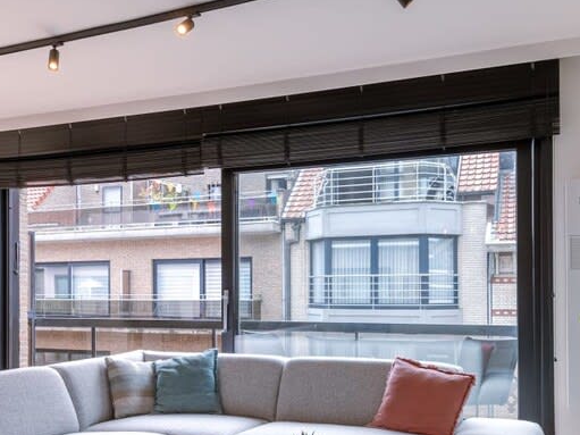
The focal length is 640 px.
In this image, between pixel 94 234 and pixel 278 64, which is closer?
pixel 278 64

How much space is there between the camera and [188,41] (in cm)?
371

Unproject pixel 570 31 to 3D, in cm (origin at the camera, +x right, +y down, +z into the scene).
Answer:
(151, -98, 354)

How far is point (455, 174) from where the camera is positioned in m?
4.14

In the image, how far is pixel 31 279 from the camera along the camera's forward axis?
5.46m

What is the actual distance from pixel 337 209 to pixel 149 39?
1619 mm

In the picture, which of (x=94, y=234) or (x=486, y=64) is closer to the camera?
(x=486, y=64)

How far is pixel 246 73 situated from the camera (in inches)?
167

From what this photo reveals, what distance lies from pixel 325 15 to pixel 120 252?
8.80ft

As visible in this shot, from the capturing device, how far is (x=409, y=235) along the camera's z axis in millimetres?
4210

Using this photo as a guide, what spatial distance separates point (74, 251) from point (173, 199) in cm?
106

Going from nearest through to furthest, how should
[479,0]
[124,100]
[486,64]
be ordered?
[479,0], [486,64], [124,100]

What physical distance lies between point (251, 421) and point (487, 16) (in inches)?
97.3

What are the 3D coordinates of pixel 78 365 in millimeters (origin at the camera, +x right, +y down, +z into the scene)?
(-1220, 862, 3641)

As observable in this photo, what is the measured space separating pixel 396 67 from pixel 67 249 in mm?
3061

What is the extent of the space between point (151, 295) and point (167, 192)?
81cm

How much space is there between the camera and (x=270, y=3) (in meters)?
3.22

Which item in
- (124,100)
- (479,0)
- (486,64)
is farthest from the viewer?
(124,100)

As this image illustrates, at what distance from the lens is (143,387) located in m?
3.71

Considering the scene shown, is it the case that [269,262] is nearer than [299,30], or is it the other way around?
[299,30]

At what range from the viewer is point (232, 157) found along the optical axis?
4.58 metres

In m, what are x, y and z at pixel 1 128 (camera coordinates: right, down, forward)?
(-2.36, -0.70, 5.38)

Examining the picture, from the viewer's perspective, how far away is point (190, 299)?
4.80 metres
